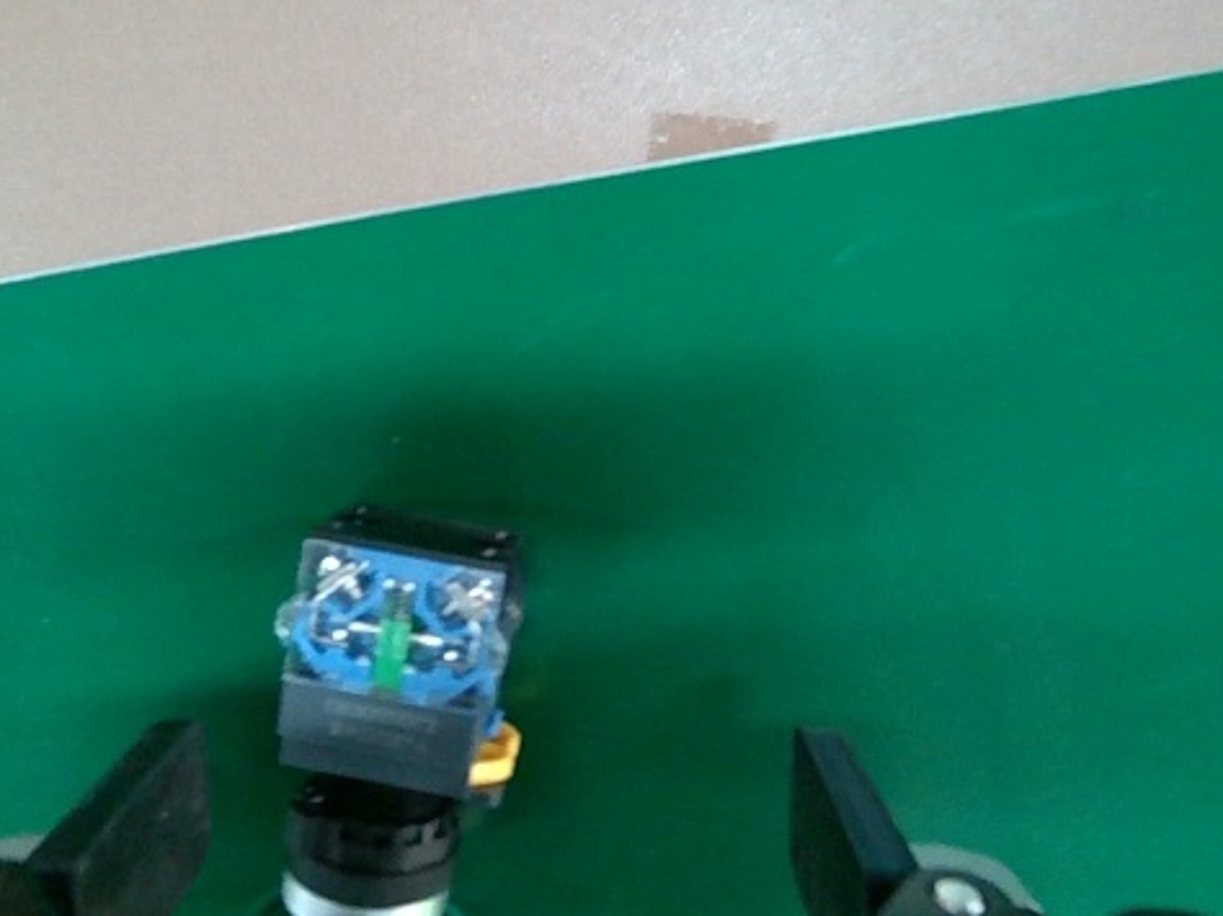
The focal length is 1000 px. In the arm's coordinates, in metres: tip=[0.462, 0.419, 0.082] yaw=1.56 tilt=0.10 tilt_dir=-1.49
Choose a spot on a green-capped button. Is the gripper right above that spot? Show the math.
Green-capped button: pixel (390, 656)
Where the gripper would land: (526, 697)
Error right in the image ≈ -0.016 m
Error up in the image ≈ 0.020 m
Image right, in the arm's axes = (cos(yaw), sin(yaw)) = (cos(1.56), sin(1.56)) = (0.011, 1.000)
Image up, in the arm's axes = (-sin(yaw), cos(yaw)) = (-1.000, 0.011)
Move = error right × image right + error up × image up = -0.016 × (0.011, 1.000) + 0.020 × (-1.000, 0.011) = (-0.020, -0.016) m
Goal = tip + move = (0.462, 0.419) + (-0.020, -0.016) = (0.442, 0.403) m
Length of the move = √((-0.020)² + (-0.016)²) = 0.026 m
Lined up (within 0.02 m)? 0.026 ≥ 0.02, so no
